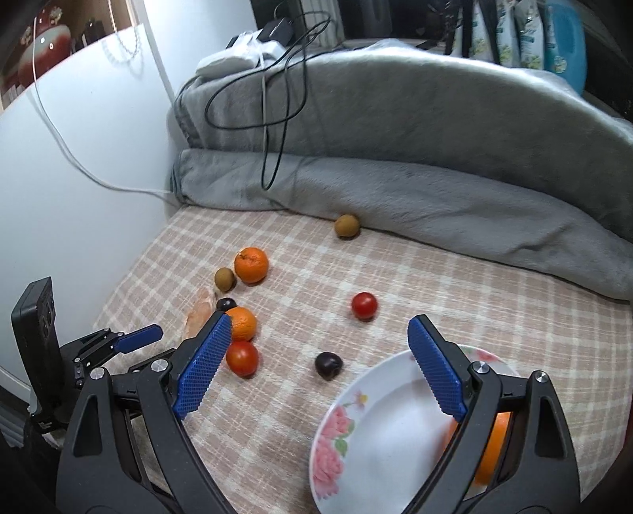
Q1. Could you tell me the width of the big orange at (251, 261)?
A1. 4.0 cm.

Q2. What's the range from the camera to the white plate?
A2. 13.9 cm.

